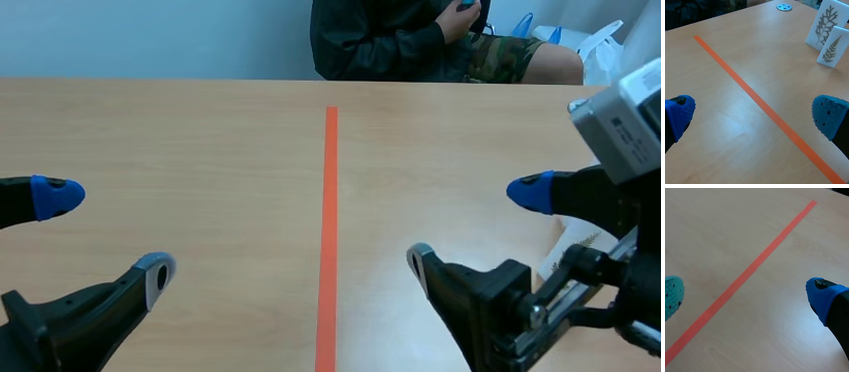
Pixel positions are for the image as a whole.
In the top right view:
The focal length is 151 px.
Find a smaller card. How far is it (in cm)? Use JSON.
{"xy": [836, 46], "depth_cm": 41.8}
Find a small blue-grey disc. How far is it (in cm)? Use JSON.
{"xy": [783, 7], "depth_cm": 72.8}
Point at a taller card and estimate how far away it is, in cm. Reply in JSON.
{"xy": [827, 23], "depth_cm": 44.9}
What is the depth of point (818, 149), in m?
0.298
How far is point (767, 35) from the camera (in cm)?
56.4
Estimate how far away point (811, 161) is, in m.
0.283
